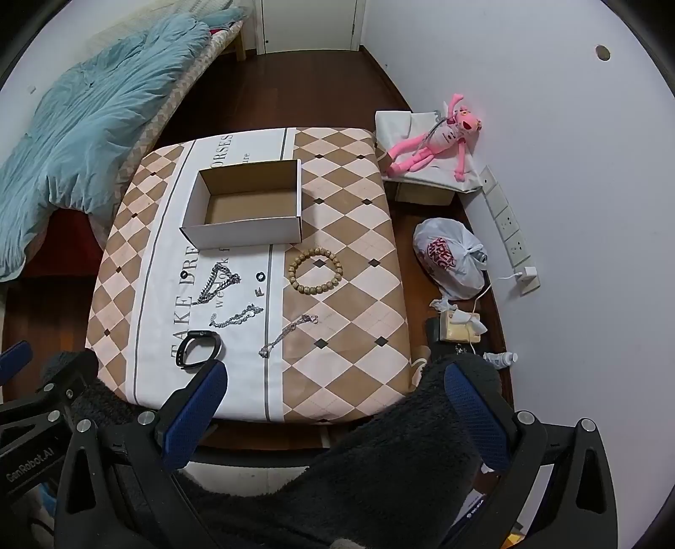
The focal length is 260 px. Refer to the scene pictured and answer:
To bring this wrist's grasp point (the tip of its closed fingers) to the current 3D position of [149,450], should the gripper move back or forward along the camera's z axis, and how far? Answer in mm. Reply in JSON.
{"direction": "back", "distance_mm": 81}

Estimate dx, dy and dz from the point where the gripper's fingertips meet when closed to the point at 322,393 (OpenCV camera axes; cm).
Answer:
(-1.8, 10.5, 20.0)

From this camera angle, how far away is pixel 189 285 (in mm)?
367

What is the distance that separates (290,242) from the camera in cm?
40.1

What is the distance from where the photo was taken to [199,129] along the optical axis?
1131 millimetres

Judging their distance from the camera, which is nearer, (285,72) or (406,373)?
(406,373)

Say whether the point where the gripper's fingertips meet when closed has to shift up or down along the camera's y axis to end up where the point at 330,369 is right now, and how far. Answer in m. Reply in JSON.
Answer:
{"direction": "down", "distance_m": 0.074}

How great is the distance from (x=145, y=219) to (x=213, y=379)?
0.486 meters

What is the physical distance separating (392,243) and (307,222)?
0.143m

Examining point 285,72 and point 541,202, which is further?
point 285,72

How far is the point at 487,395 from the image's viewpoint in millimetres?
73

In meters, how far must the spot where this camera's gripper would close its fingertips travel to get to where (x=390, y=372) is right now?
0.242

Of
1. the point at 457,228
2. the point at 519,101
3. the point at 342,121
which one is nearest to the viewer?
the point at 519,101

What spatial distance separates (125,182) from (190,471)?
691 millimetres

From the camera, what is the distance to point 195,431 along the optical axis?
7.3 cm

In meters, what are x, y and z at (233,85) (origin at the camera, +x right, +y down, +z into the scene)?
(-0.728, -1.451, 1.341)

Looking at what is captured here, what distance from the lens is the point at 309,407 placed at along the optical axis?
0.321 metres

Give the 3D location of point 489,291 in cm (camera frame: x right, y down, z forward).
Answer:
(55.1, 1.4, 81.5)

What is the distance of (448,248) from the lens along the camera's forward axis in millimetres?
721

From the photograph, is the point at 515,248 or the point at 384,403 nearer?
the point at 384,403

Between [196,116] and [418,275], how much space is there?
61.77 inches

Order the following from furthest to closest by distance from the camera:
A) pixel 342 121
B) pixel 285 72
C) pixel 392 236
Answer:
pixel 285 72 > pixel 342 121 > pixel 392 236

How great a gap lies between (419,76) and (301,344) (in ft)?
4.573

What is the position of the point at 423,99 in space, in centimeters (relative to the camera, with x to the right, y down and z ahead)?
(44.6, -94.6, 100.8)

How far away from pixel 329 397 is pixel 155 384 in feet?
0.877

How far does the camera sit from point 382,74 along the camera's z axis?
1.391 metres

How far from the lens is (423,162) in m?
0.831
